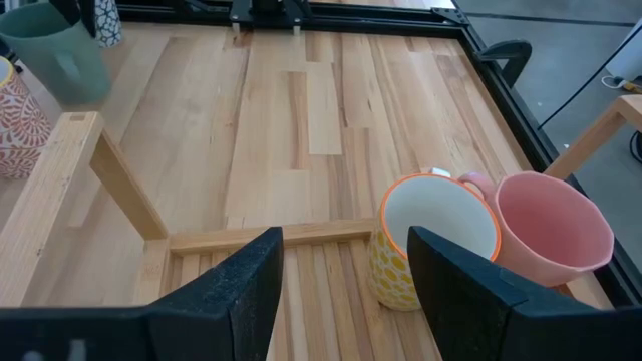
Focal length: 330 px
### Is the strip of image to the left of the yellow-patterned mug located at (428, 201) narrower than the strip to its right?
no

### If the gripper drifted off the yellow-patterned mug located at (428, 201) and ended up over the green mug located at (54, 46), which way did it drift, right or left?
left

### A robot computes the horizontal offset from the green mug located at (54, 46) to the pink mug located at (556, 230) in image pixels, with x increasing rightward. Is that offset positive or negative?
positive

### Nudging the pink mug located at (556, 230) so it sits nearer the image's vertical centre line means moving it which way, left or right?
left

